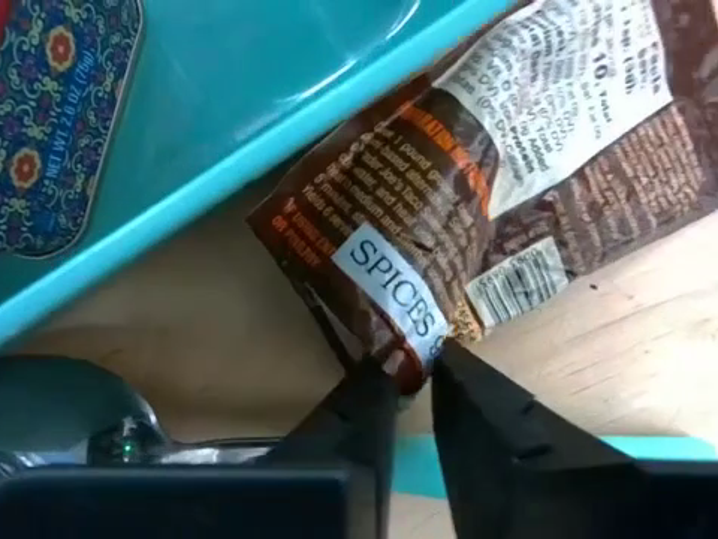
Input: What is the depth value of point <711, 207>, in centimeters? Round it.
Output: 12 cm
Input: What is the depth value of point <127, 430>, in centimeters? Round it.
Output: 11 cm
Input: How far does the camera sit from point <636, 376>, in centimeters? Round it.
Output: 13 cm
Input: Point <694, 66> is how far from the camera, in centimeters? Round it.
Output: 11 cm
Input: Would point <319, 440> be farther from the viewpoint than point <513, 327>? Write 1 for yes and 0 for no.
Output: 0
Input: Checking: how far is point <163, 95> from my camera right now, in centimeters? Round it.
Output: 11 cm
